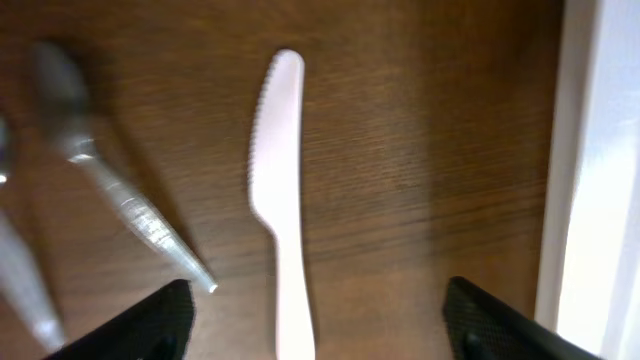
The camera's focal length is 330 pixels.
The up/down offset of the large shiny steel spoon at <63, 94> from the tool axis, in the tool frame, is 0.046 m up.
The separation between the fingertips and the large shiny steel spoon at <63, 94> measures 0.131 m.
